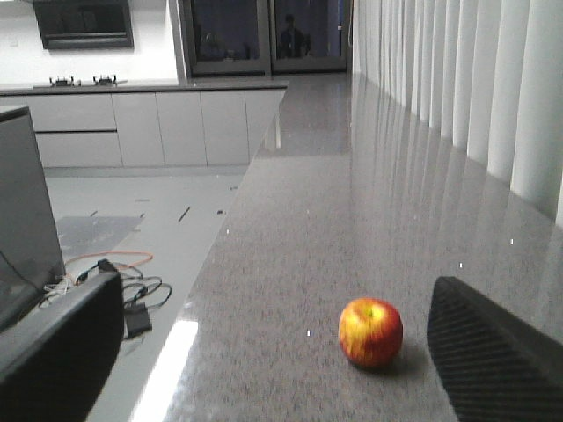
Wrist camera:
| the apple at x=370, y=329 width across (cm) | 6.9 |
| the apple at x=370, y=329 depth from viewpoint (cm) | 47.1 |
